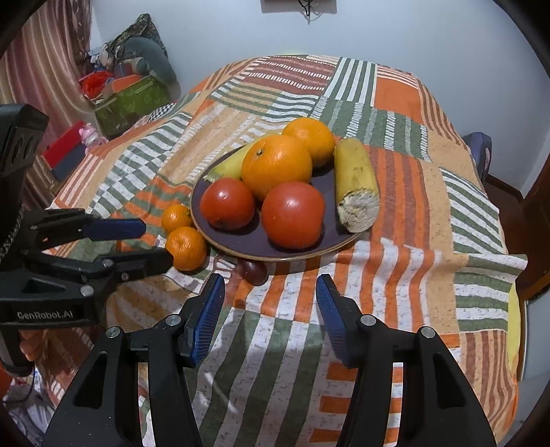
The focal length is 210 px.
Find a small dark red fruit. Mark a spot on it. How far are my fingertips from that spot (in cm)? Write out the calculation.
Where the fingertips would meet: pixel (270, 286), depth: about 12.9 cm
Small dark red fruit: pixel (253, 270), depth: about 15.9 cm
Ahead = object depth - fingertip depth = 15.9 - 12.9 = 3.0 cm
Right of the fingertips: about -1.3 cm
Down from the fingertips: about -0.4 cm
Straight-line distance = sqrt(ahead^2 + right^2 + down^2) = sqrt(3.0^2 + (-1.3)^2 + (-0.4)^2) = 3.3 cm
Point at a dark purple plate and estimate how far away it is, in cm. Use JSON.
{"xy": [240, 246], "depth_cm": 16.5}
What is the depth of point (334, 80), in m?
0.386
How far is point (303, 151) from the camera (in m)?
0.178
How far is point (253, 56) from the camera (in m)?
0.976
